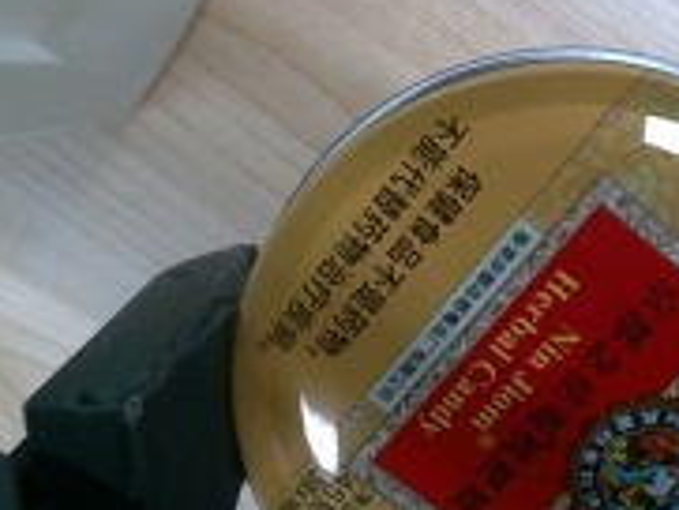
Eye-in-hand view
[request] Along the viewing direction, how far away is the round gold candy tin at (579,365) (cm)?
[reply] 7.6 centimeters, roughly.
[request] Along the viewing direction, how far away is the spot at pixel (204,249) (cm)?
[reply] 22.2 centimeters, roughly.
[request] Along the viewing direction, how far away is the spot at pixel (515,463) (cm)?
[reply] 7.9 centimeters, roughly.
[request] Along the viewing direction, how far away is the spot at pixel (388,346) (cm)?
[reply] 8.0 centimeters, roughly.
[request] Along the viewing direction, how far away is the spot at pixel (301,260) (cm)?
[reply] 8.1 centimeters, roughly.
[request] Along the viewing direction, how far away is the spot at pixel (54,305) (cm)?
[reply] 23.5 centimeters, roughly.
